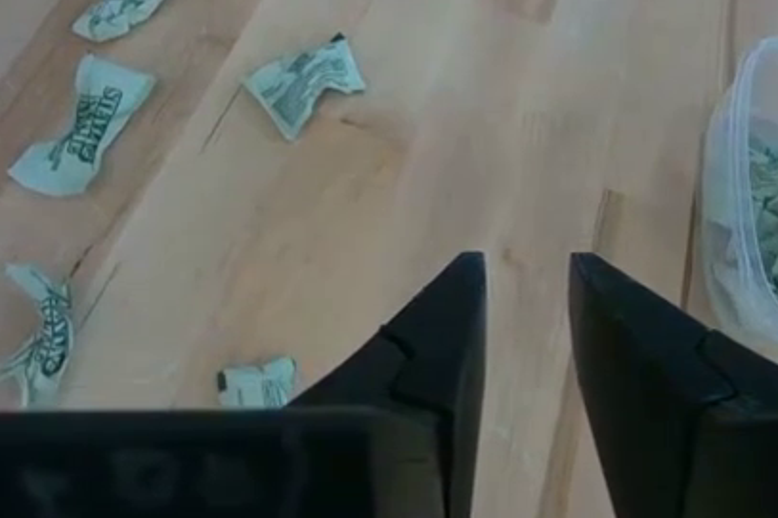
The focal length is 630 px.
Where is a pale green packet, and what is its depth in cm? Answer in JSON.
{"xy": [54, 171], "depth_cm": 22.7}
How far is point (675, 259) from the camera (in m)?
0.275
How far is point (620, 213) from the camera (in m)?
0.278
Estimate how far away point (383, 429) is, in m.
0.041
